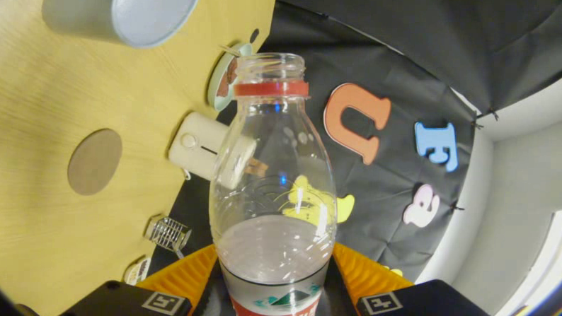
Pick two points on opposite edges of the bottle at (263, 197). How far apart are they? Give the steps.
Actual size ≈ 5.7 cm
Endpoints: (209, 197), (335, 197)
Apparent size = 335 - 209 = 126 px
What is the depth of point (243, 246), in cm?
9.4
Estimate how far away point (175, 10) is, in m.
0.099
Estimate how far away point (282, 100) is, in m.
0.096
